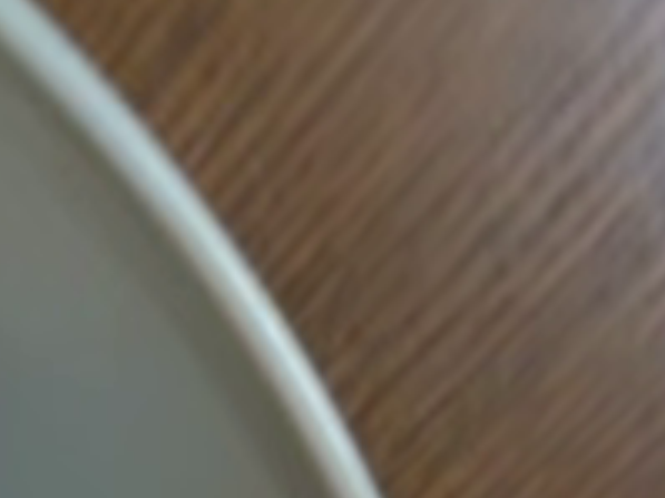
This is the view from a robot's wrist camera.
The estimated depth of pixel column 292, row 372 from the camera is 0.111 meters.
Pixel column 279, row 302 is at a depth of 0.108 meters.
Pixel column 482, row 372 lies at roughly 0.116 meters from the camera.
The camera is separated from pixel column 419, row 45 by 0.104 meters.
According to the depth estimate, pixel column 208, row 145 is 0.102 meters from the camera.
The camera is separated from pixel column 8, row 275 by 0.100 meters.
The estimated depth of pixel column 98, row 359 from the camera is 0.105 meters.
